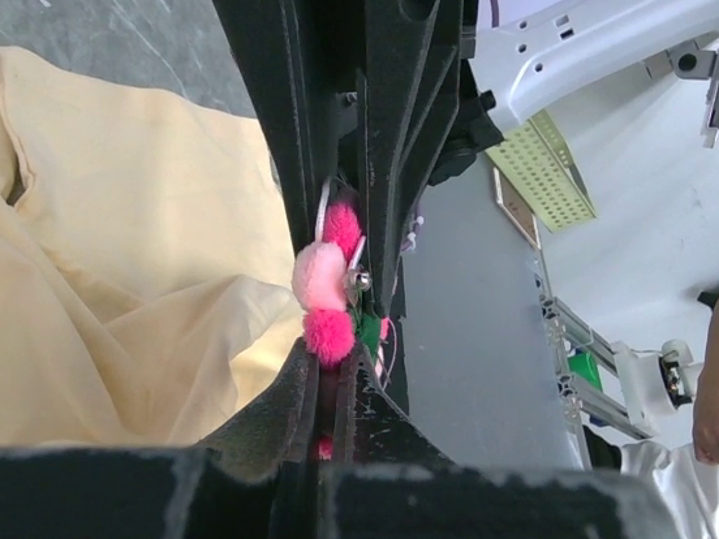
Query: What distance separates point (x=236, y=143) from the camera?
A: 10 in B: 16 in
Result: B: 16 in
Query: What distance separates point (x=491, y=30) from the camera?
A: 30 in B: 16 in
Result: B: 16 in
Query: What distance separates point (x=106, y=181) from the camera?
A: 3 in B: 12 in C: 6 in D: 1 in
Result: B: 12 in
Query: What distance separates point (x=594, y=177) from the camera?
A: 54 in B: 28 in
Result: A: 54 in
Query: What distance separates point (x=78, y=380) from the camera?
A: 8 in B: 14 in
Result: A: 8 in
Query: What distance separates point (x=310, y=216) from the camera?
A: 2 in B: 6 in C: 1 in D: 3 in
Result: B: 6 in
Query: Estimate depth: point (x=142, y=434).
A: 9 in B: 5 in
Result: A: 9 in
